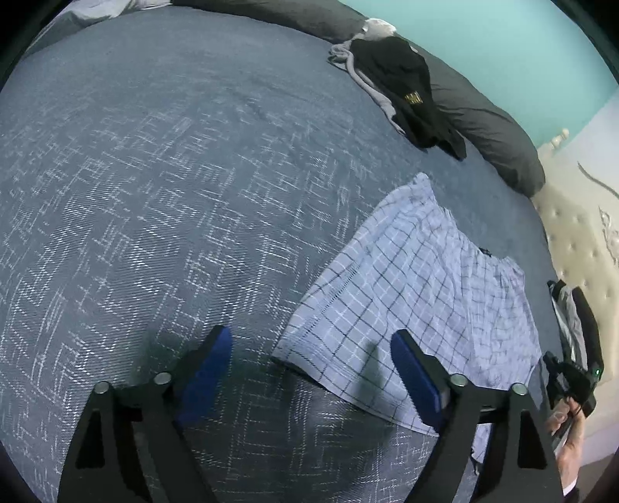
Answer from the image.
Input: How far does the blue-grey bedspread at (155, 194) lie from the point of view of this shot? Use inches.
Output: It's about 4.4in away.
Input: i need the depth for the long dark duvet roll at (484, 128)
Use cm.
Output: 63.1cm or so.
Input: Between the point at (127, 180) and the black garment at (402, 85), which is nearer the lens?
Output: The point at (127, 180) is the nearer one.
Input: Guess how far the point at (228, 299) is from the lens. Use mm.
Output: Somewhere near 116mm.
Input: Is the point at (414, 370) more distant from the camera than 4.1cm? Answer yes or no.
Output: Yes.
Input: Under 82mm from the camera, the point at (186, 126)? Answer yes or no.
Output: No.
